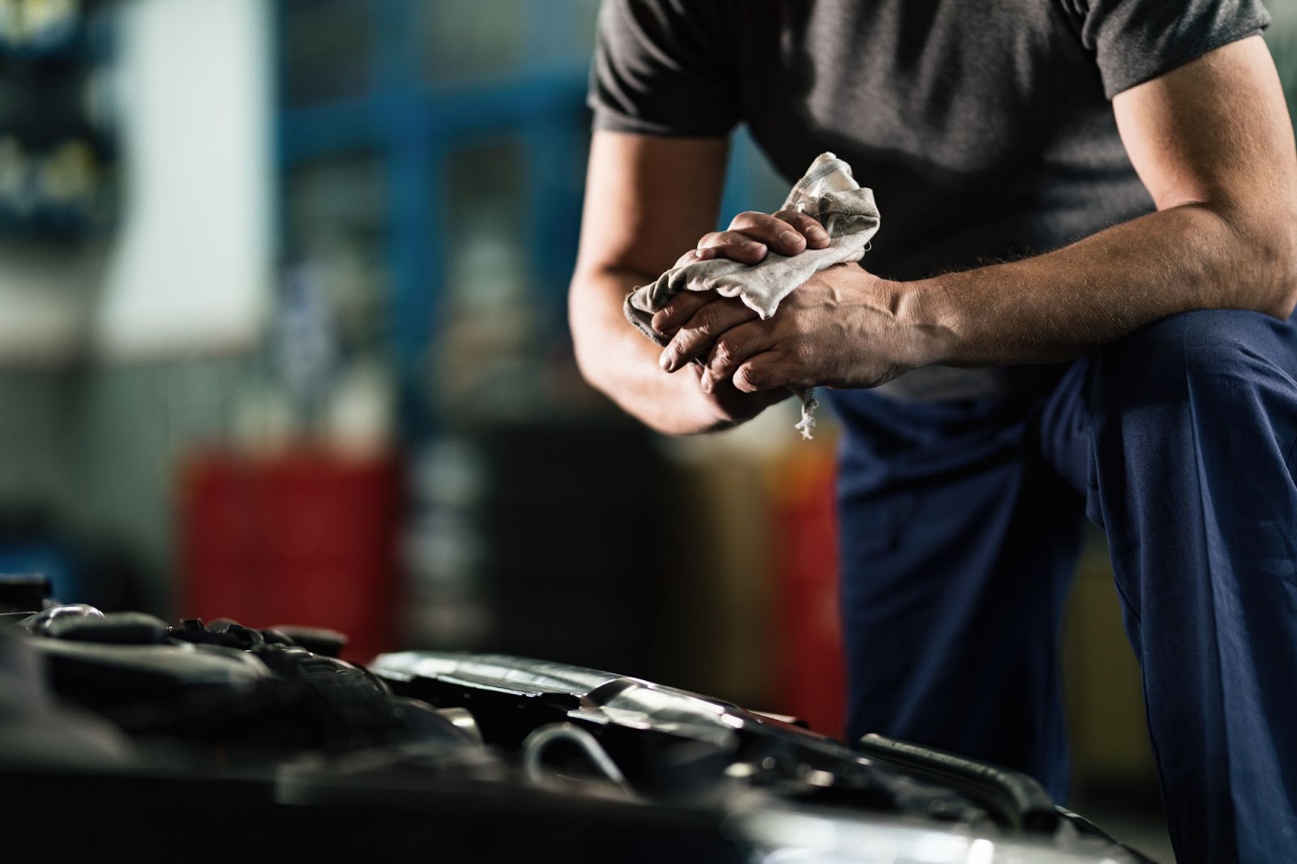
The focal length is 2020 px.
viewer distance to the spot at pixel (x=796, y=38) (feet): 6.0
the spot at pixel (x=1252, y=612) or the red container at pixel (x=810, y=593) farther away: red container at pixel (x=810, y=593)
larger camera distance the spot at pixel (x=323, y=587) or the spot at pixel (x=1279, y=160): spot at pixel (x=323, y=587)
the greasy rag at pixel (x=776, y=270) depth value (feet): 4.8
the red container at pixel (x=810, y=593) distance from the spot at pixel (x=796, y=38) (feet): 7.1
